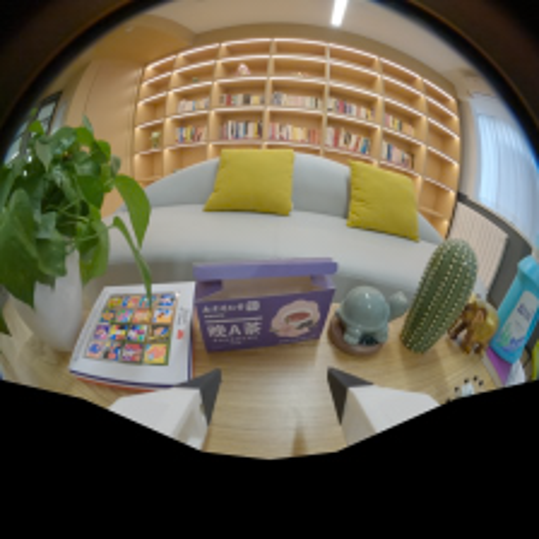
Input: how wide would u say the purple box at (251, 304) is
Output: 15.6 centimeters
